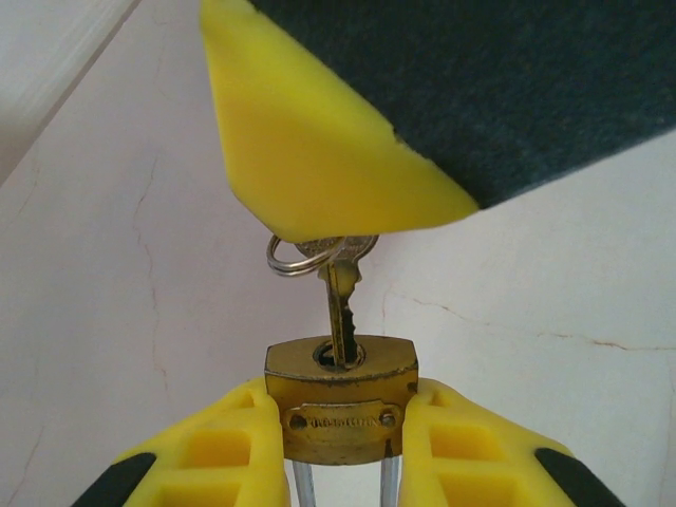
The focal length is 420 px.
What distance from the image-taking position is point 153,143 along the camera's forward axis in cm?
38.9

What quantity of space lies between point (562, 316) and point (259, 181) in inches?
7.55

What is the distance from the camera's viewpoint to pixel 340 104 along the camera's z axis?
1.62 inches

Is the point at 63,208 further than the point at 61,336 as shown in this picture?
Yes

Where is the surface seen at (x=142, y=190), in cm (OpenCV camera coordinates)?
(-17.4, -5.5, 36.6)

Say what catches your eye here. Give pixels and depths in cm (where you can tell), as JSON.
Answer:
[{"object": "silver shackle", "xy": [304, 488]}, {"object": "small brass padlock", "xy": [339, 418], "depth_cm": 7.8}, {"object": "key", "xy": [339, 306], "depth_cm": 8.1}]

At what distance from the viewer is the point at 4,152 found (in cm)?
47.6

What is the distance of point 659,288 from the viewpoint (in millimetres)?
192

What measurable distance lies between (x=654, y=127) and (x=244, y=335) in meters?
0.253

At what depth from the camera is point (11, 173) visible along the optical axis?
48.4cm

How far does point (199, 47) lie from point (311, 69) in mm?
461

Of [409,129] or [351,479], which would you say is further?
[351,479]

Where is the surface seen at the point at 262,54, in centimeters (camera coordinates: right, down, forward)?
(-0.7, -1.9, 4.0)

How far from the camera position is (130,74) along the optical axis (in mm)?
460

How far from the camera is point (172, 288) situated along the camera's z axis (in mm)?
305

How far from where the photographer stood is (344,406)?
78 mm

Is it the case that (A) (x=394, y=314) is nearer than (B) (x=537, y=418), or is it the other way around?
(B) (x=537, y=418)

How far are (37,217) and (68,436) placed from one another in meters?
0.236
